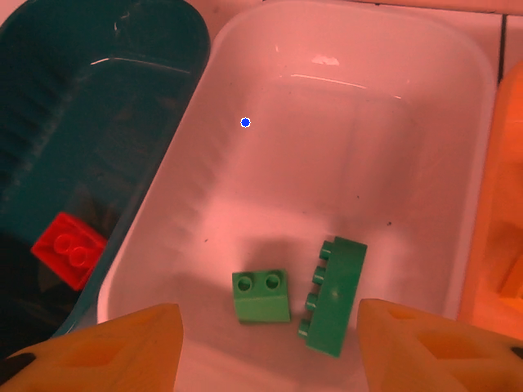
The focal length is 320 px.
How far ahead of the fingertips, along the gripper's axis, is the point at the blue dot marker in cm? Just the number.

18.1

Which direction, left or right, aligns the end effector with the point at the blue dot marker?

left

